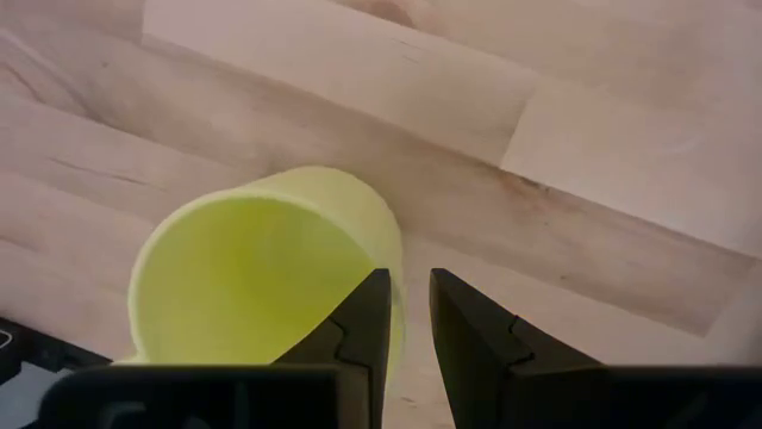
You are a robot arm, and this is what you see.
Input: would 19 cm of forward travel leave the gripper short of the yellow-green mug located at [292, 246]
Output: no
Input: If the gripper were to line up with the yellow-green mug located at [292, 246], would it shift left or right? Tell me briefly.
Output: Left for the yellow-green mug located at [292, 246].
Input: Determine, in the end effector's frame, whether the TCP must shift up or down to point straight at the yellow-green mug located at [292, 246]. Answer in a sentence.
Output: Move the gripper down.
